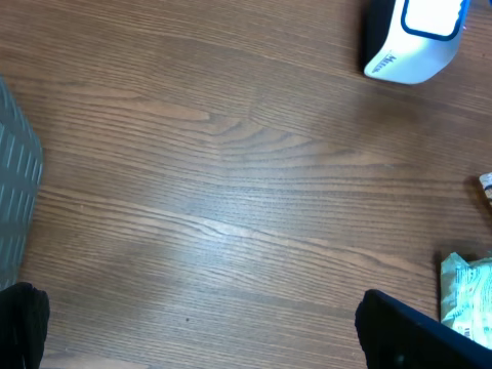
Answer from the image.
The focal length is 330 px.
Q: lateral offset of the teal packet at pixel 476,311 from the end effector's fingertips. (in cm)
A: Right 32.0 centimetres.
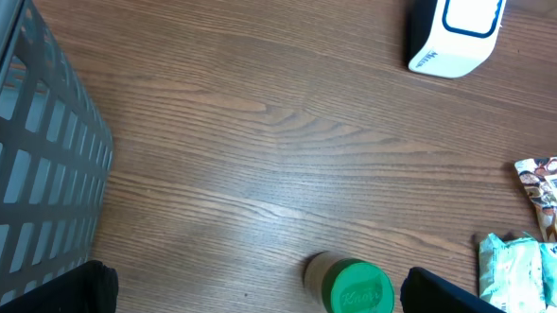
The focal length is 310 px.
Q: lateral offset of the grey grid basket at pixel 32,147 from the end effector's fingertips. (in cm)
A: Left 11.2 centimetres.
